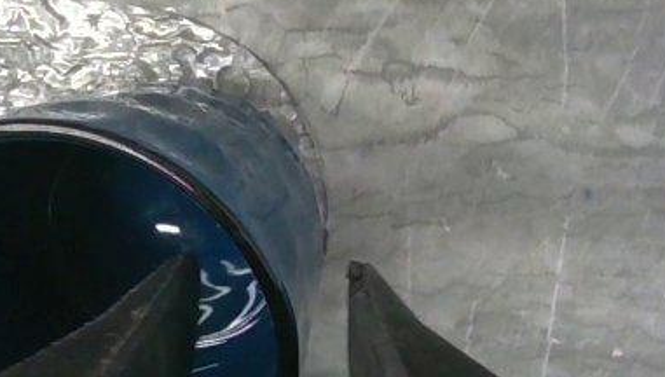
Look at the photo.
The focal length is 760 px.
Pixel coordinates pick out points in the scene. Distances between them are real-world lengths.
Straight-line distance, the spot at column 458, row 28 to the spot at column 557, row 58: 1.1 in.
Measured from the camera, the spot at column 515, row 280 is 8.7 in away.
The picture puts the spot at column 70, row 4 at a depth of 8.2 in.
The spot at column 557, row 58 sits 8.0 in from the camera.
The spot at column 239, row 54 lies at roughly 8.2 in from the camera.
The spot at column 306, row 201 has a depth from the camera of 7.5 in.
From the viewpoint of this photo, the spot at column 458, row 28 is 8.0 in away.
